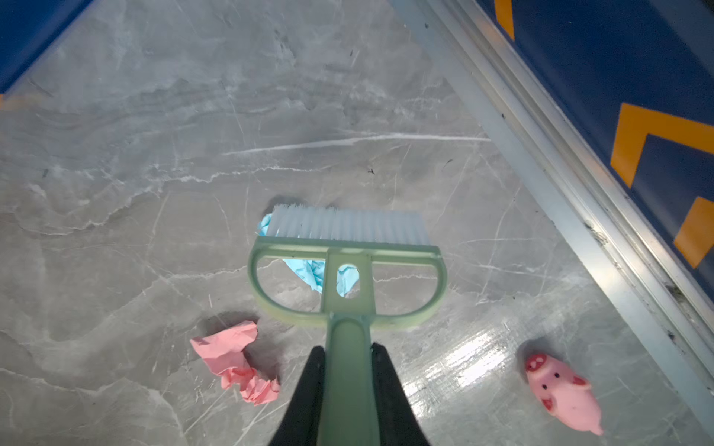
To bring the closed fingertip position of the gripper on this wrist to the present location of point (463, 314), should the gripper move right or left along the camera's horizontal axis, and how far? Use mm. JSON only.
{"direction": "right", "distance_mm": 94}

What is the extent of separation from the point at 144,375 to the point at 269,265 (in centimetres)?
16.4

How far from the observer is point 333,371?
7.8 centimetres

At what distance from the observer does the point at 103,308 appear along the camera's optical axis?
0.818 feet

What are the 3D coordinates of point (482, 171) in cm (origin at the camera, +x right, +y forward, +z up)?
(10.8, 20.2, 3.4)

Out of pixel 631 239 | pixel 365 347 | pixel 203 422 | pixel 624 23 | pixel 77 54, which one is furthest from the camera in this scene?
pixel 77 54

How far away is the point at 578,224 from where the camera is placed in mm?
203

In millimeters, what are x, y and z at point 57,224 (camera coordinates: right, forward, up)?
(-300, 257, -9)

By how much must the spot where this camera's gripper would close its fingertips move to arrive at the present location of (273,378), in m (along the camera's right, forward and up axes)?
(-0.066, 0.130, -0.087)

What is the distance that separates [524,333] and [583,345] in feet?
0.137

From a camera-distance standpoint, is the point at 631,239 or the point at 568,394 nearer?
the point at 568,394

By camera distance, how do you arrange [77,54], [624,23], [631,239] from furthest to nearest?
1. [77,54]
2. [631,239]
3. [624,23]

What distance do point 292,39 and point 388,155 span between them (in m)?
0.131

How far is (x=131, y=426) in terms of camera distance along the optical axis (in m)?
0.244

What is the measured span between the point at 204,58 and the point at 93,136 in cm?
13.8

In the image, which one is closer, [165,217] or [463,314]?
[463,314]

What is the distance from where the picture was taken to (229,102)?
9.11 inches

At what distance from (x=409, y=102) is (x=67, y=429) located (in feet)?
1.473

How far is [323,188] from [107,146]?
8.82 inches

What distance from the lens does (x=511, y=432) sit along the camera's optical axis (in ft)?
0.649

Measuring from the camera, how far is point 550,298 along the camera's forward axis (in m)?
0.194

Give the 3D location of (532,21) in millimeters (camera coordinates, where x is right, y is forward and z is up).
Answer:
(157, 213, 155)

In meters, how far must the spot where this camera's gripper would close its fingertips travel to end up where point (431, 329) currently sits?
0.137

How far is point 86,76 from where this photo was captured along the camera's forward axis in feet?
0.831

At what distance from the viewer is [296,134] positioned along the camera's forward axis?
0.730 ft

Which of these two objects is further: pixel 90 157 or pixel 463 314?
pixel 90 157

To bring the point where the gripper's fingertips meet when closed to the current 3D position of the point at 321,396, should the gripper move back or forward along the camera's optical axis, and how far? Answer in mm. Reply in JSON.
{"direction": "back", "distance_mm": 25}
